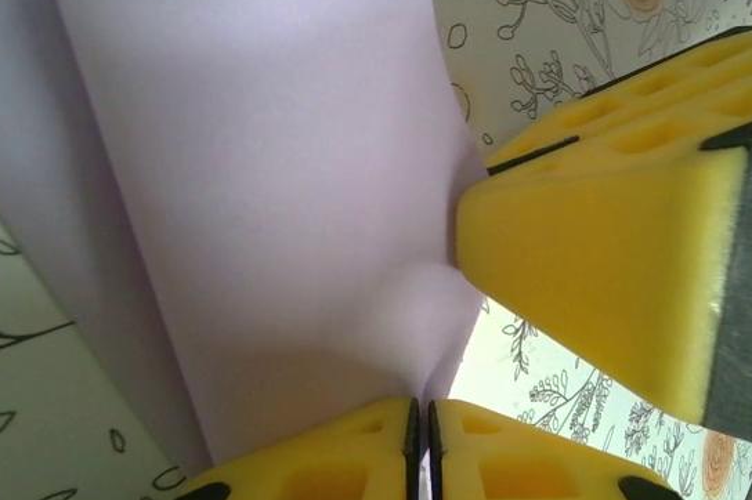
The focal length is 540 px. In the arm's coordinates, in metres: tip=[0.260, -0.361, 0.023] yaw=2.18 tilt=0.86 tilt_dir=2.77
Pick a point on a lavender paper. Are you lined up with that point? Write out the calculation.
Lavender paper: pixel (273, 142)
Going straight down, the gripper lands at: (395, 411)
Offset right in the picture ≈ -0.030 m
Offset up in the picture ≈ 0.046 m
Picture right, in the arm's axes = (cos(yaw), sin(yaw)) = (cos(2.18), sin(2.18)) = (-0.572, 0.820)
Picture up, in the arm's axes = (-sin(yaw), cos(yaw)) = (-0.820, -0.572)
Move = offset right × picture right + offset up × picture up = -0.030 × (-0.572, 0.820) + 0.046 × (-0.820, -0.572) = (-0.021, -0.051) m
New position = tip + move = (0.260, -0.361) + (-0.021, -0.051) = (0.239, -0.412) m
Distance to move = √((-0.021)² + (-0.051)²) = 0.055 m
Lined up (within 0.02 m)? 0.055 ≥ 0.02, so no
